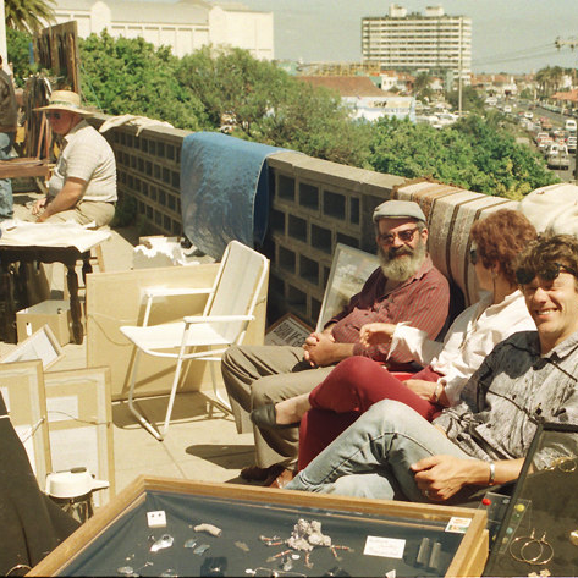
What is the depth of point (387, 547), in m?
1.80
